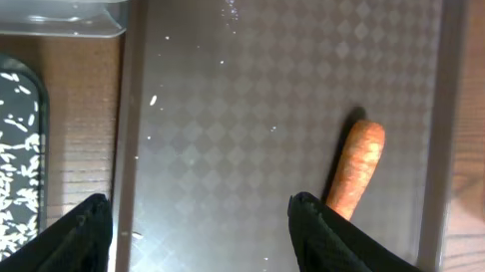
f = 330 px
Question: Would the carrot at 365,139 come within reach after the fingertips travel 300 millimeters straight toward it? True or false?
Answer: true

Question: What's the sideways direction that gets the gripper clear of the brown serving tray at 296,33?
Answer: left

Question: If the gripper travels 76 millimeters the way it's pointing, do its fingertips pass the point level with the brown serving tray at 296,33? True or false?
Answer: false

